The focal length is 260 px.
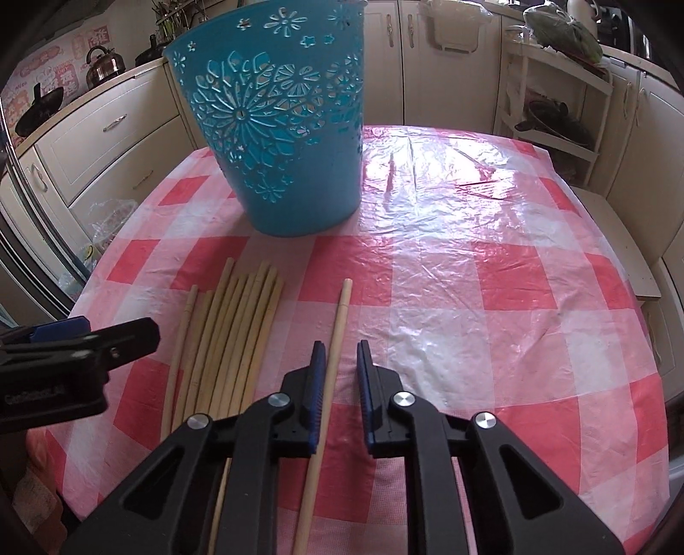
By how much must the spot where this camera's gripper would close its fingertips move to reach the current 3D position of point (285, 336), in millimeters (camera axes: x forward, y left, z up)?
(12, 33, 9)

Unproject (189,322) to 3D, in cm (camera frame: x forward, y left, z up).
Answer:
(15.2, 10.2, -2.4)

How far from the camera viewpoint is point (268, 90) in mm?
99

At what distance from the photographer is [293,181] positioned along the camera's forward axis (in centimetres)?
15.0

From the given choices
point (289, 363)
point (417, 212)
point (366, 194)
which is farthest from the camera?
point (366, 194)

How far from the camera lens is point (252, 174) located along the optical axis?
0.476ft

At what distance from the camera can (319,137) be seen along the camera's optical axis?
13.4 centimetres

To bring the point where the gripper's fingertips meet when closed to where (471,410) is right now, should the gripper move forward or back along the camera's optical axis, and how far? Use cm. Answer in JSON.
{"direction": "back", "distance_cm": 2.6}

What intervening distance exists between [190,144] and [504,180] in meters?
1.515

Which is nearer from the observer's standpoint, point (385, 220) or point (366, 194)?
point (385, 220)

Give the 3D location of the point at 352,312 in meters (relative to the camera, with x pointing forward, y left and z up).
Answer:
(0.146, -0.005, -0.015)

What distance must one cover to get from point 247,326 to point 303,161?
4.06 inches

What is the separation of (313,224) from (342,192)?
3.0 cm

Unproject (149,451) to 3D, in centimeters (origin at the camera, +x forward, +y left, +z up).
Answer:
(9.8, 11.2, -9.6)

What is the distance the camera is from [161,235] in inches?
8.54

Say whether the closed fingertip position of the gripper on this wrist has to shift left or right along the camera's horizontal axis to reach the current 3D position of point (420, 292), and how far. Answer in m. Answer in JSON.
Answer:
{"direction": "right", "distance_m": 0.044}

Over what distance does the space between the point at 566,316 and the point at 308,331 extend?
161 millimetres

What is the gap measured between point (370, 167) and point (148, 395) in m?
0.265

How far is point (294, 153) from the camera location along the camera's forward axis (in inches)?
5.30

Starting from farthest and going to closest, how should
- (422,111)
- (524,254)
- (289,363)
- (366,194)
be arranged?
(422,111)
(366,194)
(524,254)
(289,363)

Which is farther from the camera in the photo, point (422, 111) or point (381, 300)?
point (422, 111)

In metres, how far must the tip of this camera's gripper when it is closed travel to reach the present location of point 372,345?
0.016

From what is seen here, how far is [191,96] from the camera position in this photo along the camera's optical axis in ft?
0.331

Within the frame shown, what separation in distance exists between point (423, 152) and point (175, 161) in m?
1.362

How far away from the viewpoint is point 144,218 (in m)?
0.240

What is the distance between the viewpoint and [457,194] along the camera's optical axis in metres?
0.201
